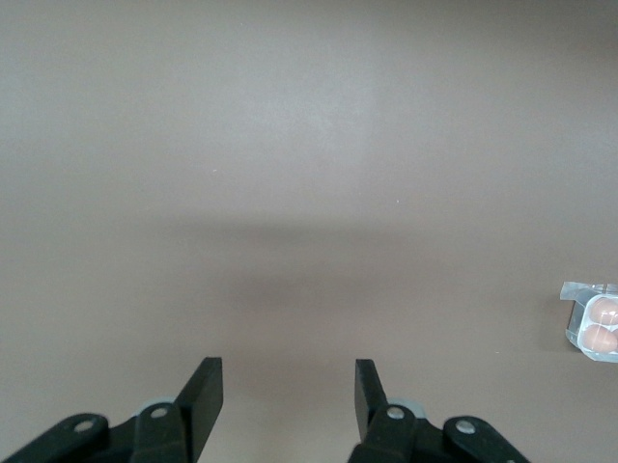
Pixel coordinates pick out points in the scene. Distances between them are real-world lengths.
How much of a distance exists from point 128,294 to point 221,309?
14.7 centimetres

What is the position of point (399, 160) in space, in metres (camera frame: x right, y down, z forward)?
(0.130, -0.112, 0.556)

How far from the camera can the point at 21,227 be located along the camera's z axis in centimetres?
56.0

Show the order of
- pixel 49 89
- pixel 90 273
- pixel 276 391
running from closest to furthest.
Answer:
pixel 49 89 < pixel 90 273 < pixel 276 391

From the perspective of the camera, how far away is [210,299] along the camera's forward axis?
59.2 cm

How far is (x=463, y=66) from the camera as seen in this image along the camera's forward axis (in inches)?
20.87

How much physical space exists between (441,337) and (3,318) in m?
0.71

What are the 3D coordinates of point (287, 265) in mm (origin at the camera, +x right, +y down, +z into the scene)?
(-39, 47, 585)

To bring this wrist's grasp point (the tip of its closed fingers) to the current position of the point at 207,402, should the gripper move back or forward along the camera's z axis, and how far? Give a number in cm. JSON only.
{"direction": "back", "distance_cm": 1.9}

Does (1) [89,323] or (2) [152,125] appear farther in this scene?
(1) [89,323]

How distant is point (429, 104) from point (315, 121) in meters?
0.17

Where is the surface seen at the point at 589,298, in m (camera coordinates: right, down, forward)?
(0.435, 0.099, 0.582)

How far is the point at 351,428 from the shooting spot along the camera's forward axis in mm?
648

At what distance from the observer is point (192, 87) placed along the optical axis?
20.69 inches

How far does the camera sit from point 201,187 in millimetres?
556

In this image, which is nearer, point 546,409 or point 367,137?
point 367,137

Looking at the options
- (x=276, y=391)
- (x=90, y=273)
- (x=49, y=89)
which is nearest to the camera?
(x=49, y=89)

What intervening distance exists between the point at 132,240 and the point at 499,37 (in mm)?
613

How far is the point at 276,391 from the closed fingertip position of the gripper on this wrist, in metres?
0.51

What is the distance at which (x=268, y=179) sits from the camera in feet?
1.83

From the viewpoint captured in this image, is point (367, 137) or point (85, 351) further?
point (85, 351)

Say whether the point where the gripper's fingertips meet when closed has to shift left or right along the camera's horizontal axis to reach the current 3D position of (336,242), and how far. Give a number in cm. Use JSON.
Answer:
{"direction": "right", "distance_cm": 4.8}

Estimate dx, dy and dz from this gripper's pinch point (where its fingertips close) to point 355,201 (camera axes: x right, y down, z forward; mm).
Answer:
(77, -115, 403)

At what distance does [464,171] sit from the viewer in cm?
56.2

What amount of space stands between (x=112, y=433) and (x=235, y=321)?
50.4 centimetres

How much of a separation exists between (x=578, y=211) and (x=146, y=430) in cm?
67.1

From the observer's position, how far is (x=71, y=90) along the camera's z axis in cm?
52.2
